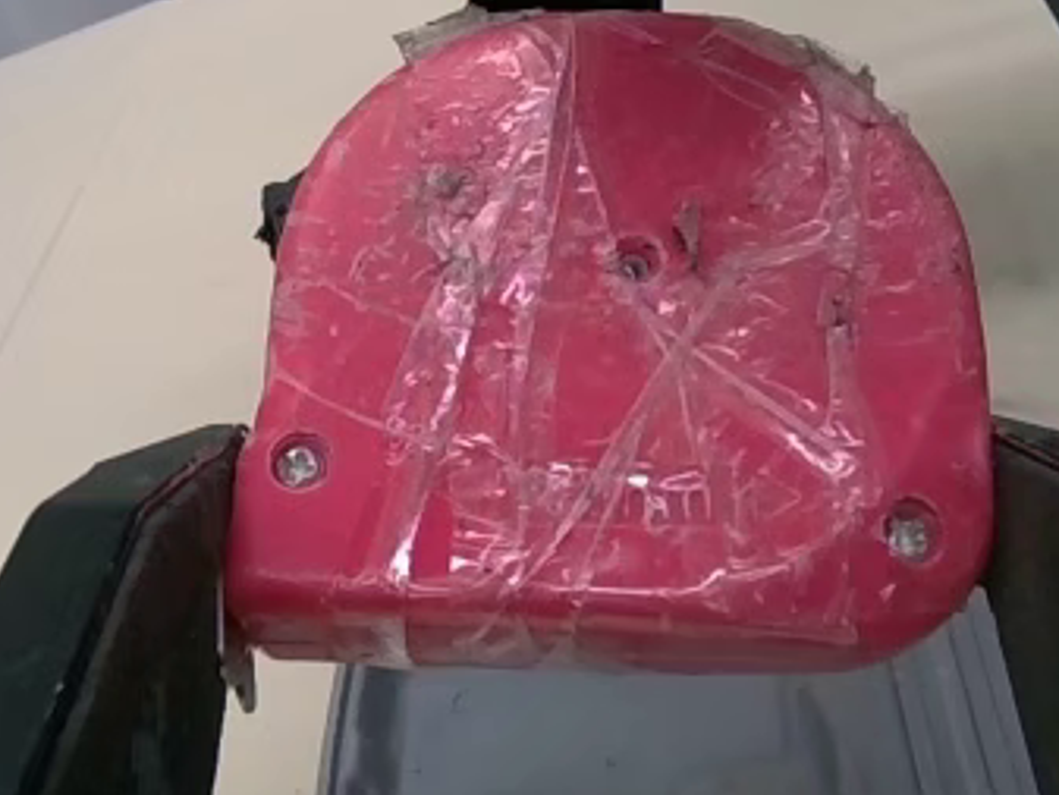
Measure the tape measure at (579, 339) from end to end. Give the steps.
True size: about 5.6 cm
Opposite edges: (268, 336), (981, 344)
Size in the image = sqrt((981 - 268)^2 + (344 - 336)^2) = 713 px
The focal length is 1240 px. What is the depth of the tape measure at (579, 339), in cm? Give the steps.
Distance from the camera = focal length * true size / size in the image = 1240 * 5.6 / 713 = 9.7 cm
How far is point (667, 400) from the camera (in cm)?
9.4
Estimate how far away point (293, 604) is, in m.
0.091
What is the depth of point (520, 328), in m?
0.096
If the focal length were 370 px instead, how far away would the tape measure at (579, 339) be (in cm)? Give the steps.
Distance from the camera = focal length * true size / size in the image = 370 * 5.6 / 713 = 2.9 cm
